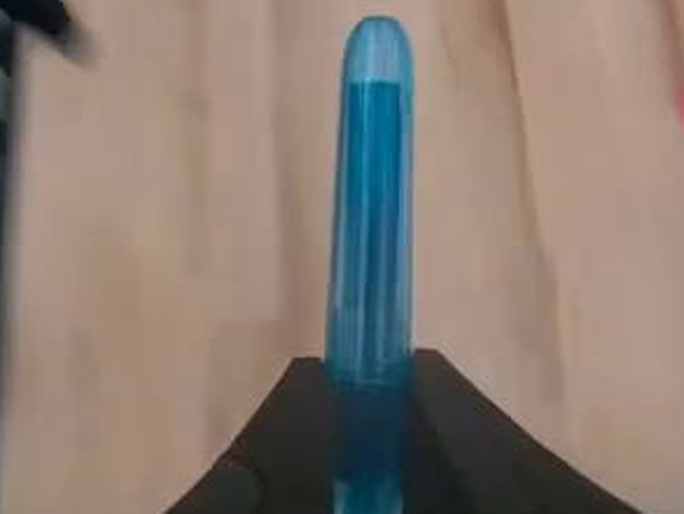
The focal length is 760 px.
Which is nearer to the camera, would you say: point (327, 477) or point (372, 304)?

point (327, 477)

How far does point (573, 438) lie from the point of view of this shot? I need it in cm. Just the number.

35.5

Which of the blue marker at pixel (372, 279) and point (566, 269) is the camera farther from?

point (566, 269)

Depth to point (17, 477), please. I need it in cm. Just the number.

44.1

Depth estimate for point (316, 288), please. I need it in cm. Just the number.

41.5

Find the distance between point (40, 122) and the camera. I need it in cm. Just the number.

51.2

Between point (17, 477) and the blue marker at pixel (372, 279), what's the distance? I need it in cm. Just the number.

41.8

